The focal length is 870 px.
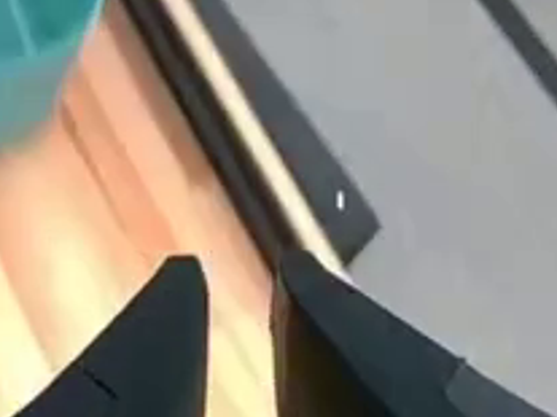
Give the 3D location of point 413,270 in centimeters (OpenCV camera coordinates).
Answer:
(21.3, 9.8, 148.5)

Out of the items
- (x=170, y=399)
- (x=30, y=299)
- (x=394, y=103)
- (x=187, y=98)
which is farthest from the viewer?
(x=394, y=103)

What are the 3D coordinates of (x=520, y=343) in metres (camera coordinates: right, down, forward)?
(0.382, 0.212, 1.488)

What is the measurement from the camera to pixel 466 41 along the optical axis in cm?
171.3

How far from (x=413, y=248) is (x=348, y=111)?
0.267 meters

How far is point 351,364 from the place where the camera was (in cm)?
8.0

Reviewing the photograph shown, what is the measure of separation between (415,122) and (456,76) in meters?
0.142

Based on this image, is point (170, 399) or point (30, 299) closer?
point (170, 399)

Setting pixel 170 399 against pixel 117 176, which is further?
pixel 117 176

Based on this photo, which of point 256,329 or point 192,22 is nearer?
point 256,329

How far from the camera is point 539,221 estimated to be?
1.591 meters

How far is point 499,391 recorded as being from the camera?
7.5 cm

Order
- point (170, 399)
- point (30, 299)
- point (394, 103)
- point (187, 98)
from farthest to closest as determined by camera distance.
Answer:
1. point (394, 103)
2. point (187, 98)
3. point (30, 299)
4. point (170, 399)

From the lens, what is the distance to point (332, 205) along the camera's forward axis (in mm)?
931

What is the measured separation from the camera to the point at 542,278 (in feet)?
5.079

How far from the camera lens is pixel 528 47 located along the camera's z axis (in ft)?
5.744

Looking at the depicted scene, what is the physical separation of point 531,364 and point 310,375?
4.788 feet

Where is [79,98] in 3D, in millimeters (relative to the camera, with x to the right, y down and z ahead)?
(-120, -66, 509)

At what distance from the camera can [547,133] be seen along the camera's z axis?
5.497ft

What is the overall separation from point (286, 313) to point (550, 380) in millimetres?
1465

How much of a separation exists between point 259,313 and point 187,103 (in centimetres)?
13.1

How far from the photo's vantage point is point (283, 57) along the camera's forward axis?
1577 millimetres

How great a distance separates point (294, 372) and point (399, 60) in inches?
62.75
